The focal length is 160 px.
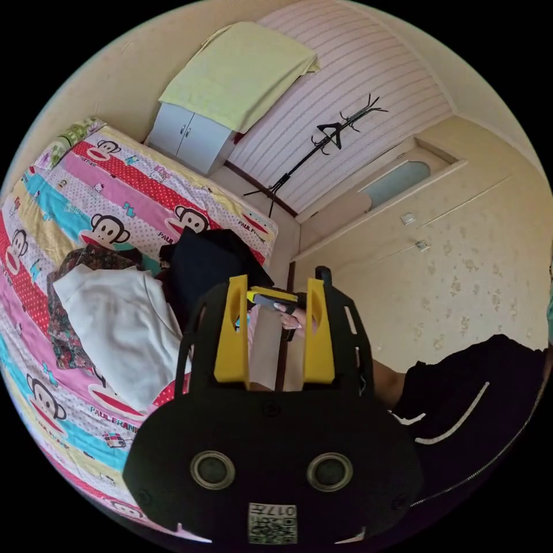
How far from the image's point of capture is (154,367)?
22.9 centimetres

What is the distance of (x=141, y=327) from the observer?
239 millimetres

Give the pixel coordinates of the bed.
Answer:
(114, 173)

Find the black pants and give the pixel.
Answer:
(202,262)

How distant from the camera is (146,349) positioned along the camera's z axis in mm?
232

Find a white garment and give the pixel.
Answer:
(120, 328)

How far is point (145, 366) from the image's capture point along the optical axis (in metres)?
0.218
